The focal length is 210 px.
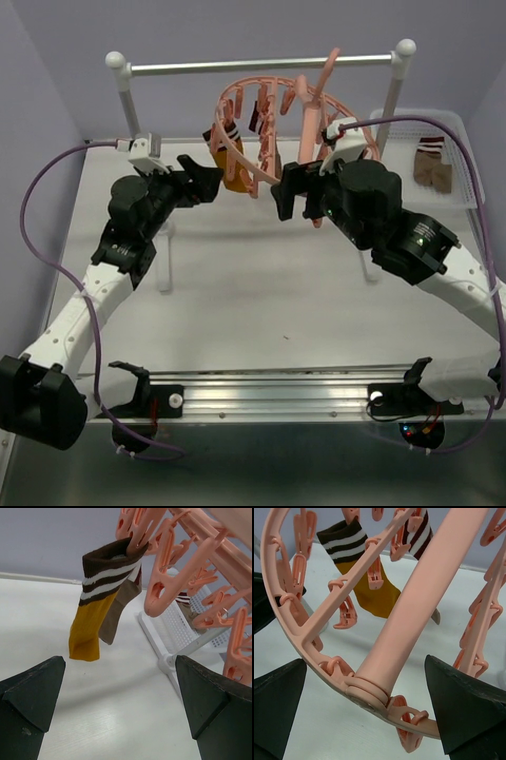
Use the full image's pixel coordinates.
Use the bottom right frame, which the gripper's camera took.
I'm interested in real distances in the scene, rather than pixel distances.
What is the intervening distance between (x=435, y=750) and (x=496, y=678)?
213 mm

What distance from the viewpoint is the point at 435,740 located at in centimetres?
44.2

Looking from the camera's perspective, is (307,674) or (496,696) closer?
(496,696)

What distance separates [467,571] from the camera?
634 millimetres

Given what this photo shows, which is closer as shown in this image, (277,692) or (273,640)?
(277,692)

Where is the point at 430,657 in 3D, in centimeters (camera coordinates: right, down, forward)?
(3.4, 1.6, 14.2)

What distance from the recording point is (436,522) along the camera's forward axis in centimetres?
58.0

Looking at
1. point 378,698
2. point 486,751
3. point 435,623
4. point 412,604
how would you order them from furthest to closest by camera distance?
1. point 435,623
2. point 412,604
3. point 378,698
4. point 486,751

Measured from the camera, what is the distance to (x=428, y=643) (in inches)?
21.45

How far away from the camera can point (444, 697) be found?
0.113m

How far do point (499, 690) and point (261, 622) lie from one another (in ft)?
0.763

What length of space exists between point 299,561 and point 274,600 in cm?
10.2

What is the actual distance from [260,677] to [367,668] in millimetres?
59

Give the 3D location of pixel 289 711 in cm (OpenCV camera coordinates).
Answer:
(-5.3, 4.6, 11.9)

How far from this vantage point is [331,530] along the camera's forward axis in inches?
12.06

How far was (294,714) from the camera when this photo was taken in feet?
0.405

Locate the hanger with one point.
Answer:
[423,597]

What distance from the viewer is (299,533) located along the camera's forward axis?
0.221 meters
